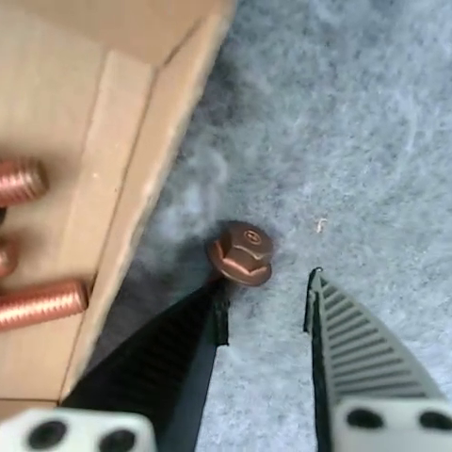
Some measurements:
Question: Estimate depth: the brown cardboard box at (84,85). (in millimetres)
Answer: It's 88 mm away.

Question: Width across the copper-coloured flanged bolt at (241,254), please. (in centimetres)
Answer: It's about 1.7 cm across.

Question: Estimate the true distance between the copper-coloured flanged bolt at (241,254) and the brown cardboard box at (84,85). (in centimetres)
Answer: approx 5.4 cm

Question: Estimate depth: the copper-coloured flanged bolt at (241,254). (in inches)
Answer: Somewhere near 4.4 in.

